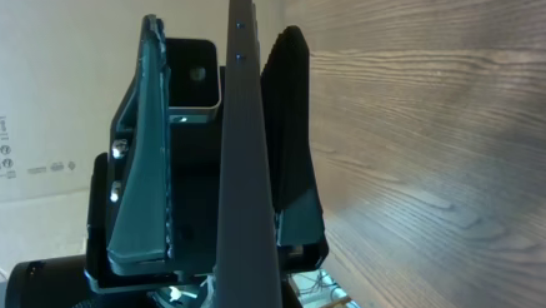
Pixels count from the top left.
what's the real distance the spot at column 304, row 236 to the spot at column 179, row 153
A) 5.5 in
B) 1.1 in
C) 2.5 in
C
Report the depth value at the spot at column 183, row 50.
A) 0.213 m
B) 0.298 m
A
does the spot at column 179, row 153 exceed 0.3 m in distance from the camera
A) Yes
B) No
B
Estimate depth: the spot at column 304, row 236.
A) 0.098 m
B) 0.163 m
B
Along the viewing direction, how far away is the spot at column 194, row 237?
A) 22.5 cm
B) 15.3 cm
B
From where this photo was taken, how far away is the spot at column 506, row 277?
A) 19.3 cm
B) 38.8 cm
B
